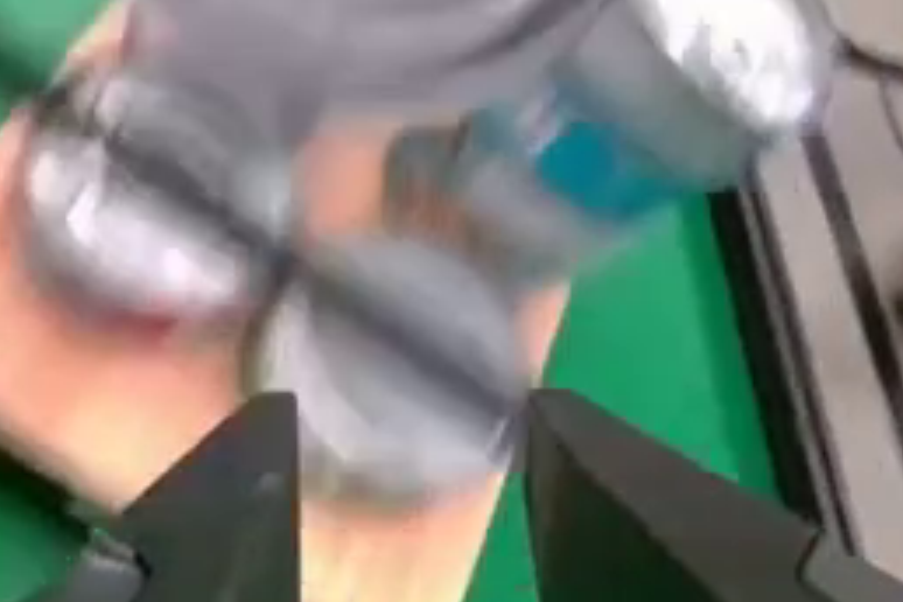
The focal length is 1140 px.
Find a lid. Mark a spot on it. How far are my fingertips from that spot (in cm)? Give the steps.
Where the fingertips would meet: pixel (401, 456), depth ≈ 10.9 cm
Lid: pixel (411, 439), depth ≈ 32.3 cm
Ahead = object depth - fingertip depth = 32.3 - 10.9 = 21.4 cm
Right of the fingertips ≈ 2.4 cm
Down from the fingertips ≈ 3.1 cm
Distance = sqrt(ahead^2 + right^2 + down^2) = sqrt(21.4^2 + 2.4^2 + 3.1^2) = 21.8 cm
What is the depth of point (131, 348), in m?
0.34
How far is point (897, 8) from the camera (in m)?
2.67
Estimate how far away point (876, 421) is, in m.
1.92
